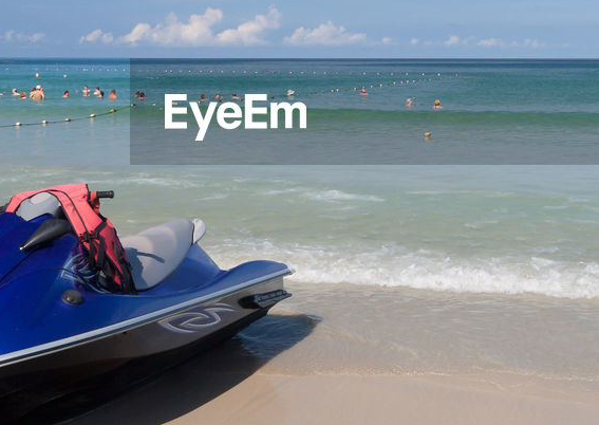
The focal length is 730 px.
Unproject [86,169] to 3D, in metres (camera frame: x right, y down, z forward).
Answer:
(-4.71, -1.00, 16.43)

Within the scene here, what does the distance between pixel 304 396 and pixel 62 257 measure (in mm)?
1921

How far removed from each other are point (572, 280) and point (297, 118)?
26025 mm

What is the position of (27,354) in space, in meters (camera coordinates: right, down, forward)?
(-1.36, 0.69, 3.87)

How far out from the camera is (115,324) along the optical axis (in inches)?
170

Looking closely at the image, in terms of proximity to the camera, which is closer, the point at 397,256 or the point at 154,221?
the point at 397,256

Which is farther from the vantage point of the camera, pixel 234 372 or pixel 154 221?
pixel 154 221

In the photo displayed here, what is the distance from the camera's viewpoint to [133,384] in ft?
15.8

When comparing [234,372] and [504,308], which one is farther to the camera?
[504,308]

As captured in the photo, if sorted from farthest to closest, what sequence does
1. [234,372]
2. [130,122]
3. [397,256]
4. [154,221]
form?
1. [130,122]
2. [154,221]
3. [397,256]
4. [234,372]

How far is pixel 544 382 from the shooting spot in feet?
17.3

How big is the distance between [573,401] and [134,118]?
31.1 meters

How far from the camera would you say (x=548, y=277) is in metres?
7.71

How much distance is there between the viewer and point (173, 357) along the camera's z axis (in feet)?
16.5

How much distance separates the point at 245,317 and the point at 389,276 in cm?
268

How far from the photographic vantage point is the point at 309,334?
6.32 m

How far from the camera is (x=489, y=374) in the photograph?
17.8 ft

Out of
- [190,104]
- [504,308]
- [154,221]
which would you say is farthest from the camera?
[190,104]

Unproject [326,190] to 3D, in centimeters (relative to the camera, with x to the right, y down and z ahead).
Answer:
(51, -42, 1323)

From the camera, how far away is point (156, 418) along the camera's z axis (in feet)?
16.0

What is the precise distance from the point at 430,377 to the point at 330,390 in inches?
29.1

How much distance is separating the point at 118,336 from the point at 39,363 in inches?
19.6

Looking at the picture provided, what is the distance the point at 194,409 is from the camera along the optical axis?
4991 mm
